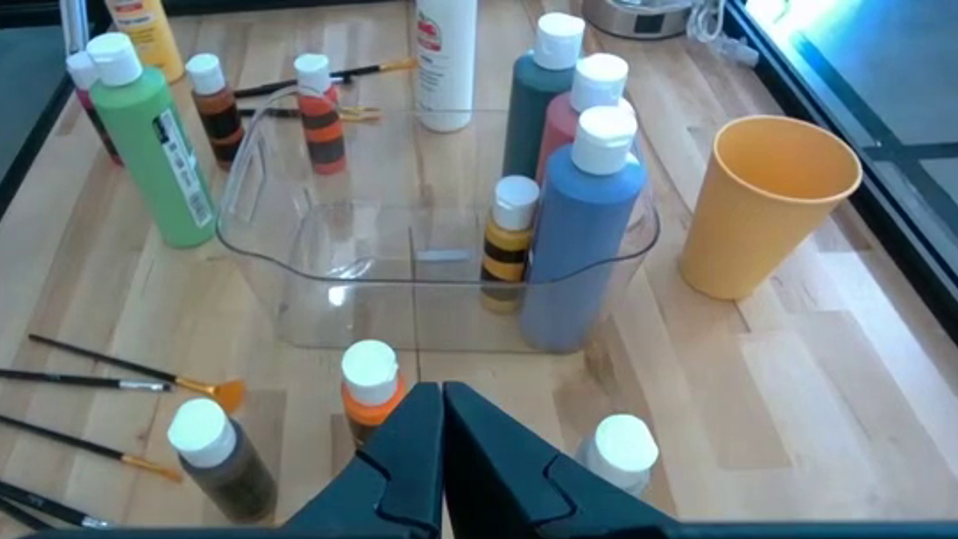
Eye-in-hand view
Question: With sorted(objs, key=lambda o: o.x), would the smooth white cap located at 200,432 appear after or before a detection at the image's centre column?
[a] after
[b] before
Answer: b

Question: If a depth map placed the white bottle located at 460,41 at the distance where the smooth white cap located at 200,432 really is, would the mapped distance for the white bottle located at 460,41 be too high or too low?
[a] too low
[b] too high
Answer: a

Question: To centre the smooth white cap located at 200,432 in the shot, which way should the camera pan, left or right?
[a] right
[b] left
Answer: b

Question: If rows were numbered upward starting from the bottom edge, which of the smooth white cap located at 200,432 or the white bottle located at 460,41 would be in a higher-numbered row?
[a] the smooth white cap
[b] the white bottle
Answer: b

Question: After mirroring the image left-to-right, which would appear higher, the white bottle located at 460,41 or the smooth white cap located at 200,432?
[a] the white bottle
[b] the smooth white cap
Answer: a

